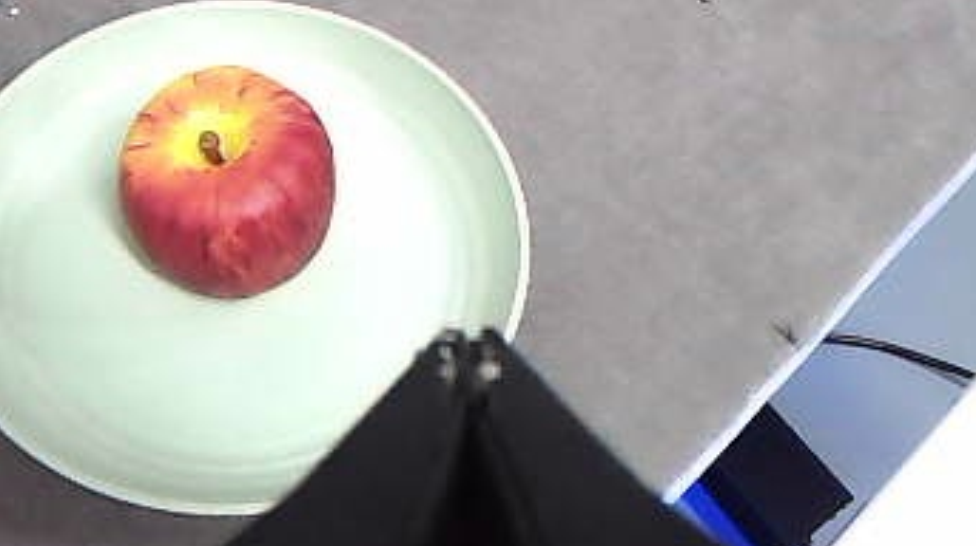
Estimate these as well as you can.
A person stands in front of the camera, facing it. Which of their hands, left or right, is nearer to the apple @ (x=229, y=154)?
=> Right
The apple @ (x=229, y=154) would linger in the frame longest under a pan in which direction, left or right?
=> Left
